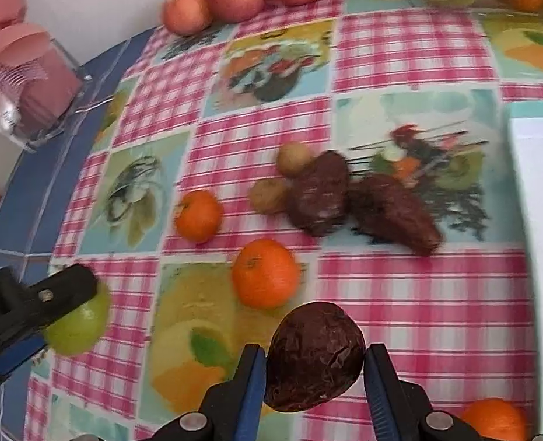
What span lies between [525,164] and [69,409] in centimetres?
38.3

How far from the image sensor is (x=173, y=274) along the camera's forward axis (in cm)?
24.6

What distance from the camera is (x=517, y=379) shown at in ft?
0.431

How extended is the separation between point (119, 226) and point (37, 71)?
27.6 cm

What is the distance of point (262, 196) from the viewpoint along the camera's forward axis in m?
0.217

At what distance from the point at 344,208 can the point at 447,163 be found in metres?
0.073

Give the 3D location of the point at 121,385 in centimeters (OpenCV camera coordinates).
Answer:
(-11.4, 11.6, 22.6)

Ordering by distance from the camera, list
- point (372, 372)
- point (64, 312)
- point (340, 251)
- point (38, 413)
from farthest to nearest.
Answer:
point (38, 413) → point (340, 251) → point (64, 312) → point (372, 372)

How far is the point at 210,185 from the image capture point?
268mm

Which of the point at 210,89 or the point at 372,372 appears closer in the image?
the point at 372,372

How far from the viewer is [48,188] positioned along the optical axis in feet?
1.328

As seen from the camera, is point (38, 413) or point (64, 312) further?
point (38, 413)

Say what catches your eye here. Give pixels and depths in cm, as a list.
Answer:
- dark brown fruit (314, 357): 10.8 cm

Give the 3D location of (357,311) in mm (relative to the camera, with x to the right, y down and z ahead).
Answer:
(45, 48, 182)

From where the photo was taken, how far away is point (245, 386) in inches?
3.34

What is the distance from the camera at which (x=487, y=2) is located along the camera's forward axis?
0.232m

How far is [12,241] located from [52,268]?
15.5 cm

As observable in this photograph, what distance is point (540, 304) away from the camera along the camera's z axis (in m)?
0.119
